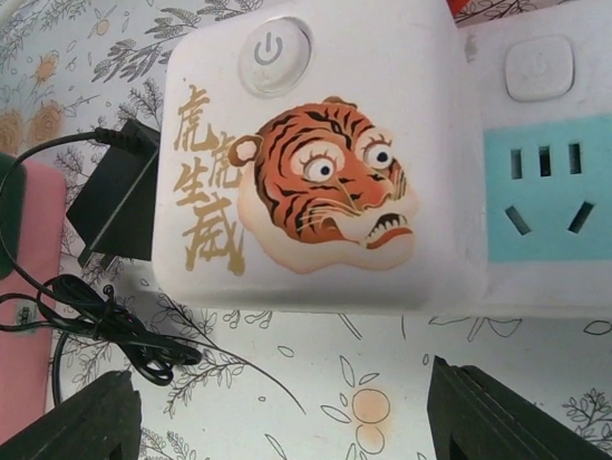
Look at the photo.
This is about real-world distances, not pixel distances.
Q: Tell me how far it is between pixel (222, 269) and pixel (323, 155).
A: Roughly 0.026 meters.
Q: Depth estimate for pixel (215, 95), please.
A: Roughly 0.088 meters.
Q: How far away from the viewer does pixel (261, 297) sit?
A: Roughly 0.079 meters.
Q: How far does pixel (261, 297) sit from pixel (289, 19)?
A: Roughly 0.048 meters.
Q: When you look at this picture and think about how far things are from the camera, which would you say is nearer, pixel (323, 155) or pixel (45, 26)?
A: Pixel (323, 155).
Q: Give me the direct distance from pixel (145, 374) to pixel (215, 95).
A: Roughly 0.131 meters.
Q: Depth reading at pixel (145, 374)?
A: Roughly 0.181 meters.
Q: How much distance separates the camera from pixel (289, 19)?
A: Roughly 0.083 meters.
